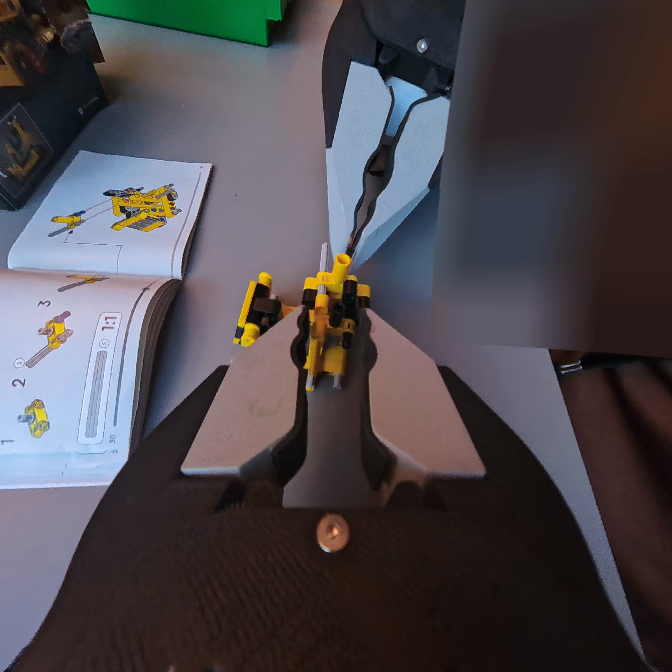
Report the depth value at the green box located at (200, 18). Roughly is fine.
It's 32 centimetres away.
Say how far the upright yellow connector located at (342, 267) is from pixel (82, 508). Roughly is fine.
Somewhere around 17 centimetres.
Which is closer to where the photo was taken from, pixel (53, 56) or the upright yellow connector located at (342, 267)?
That would be the upright yellow connector located at (342, 267).
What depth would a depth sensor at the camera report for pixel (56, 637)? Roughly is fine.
That's 4 centimetres.
